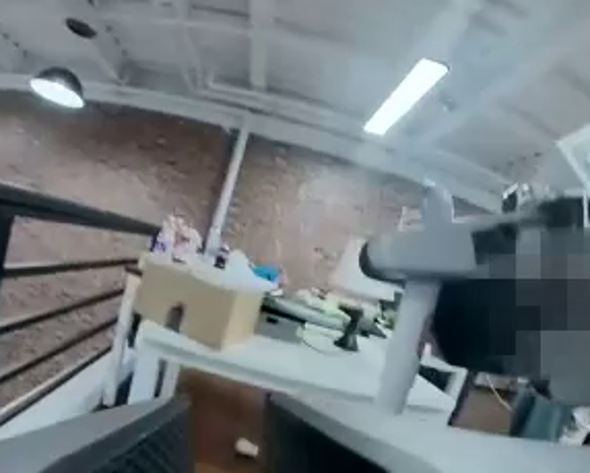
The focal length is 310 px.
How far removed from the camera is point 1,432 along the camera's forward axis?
634 millimetres

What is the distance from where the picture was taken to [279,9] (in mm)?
2368

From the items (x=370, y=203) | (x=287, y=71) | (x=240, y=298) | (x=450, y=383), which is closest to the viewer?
(x=240, y=298)

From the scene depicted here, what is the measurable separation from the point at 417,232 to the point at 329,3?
275.3cm

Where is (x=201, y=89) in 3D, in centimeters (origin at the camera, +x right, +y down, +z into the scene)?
(-101.8, -170.5, 327.8)

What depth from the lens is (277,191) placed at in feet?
12.150

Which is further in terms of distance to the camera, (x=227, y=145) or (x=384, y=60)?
(x=227, y=145)

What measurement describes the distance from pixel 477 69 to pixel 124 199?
394.8 cm

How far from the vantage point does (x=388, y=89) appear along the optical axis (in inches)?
126.27

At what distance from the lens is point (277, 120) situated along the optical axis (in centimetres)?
372.5

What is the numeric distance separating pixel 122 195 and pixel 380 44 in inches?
127.48

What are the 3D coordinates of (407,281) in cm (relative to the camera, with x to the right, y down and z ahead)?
(6.9, 2.7, 19.0)

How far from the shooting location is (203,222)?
355.3 centimetres

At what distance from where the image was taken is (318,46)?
106.08 inches

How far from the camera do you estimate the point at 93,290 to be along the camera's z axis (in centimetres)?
329.5

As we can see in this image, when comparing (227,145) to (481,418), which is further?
(227,145)

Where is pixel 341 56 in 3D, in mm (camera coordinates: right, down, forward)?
(501, -1720, 2838)

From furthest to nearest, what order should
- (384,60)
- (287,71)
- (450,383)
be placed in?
(287,71) → (384,60) → (450,383)

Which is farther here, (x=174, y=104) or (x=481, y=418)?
(x=174, y=104)

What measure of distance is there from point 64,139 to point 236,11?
279.2 centimetres

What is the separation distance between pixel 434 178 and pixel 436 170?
11.5cm

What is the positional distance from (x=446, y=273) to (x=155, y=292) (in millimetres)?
655

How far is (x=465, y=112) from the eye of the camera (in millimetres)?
2667
